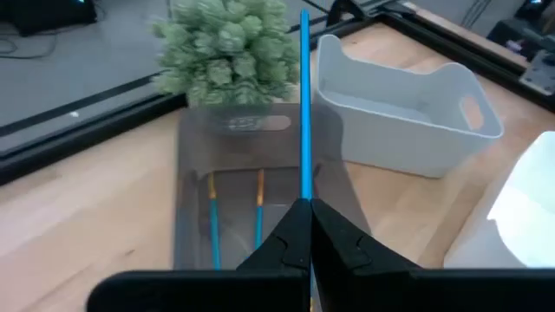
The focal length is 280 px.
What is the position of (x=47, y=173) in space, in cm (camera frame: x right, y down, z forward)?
(-21.6, 1.4, 25.9)

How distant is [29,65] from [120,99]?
56.0cm

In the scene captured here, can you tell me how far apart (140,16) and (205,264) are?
231.0 centimetres

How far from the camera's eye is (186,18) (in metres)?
0.235

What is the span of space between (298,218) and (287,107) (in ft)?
0.574

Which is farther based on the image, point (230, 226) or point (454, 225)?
point (454, 225)

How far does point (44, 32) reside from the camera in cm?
171.2

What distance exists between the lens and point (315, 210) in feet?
0.308

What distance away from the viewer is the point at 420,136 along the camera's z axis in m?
0.279

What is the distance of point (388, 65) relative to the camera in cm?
48.8

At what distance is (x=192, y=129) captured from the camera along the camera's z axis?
0.800 feet

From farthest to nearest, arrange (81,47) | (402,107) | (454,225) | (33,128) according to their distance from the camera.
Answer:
(81,47) → (33,128) → (402,107) → (454,225)

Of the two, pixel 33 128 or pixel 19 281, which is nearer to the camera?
pixel 19 281

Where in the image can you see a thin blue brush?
(303,104)

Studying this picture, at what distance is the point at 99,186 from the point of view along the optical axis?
260 millimetres

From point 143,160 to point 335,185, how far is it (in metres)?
0.200

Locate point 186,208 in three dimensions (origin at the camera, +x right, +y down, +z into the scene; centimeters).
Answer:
(-8.5, 4.5, 25.5)

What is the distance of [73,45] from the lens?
1.679 metres
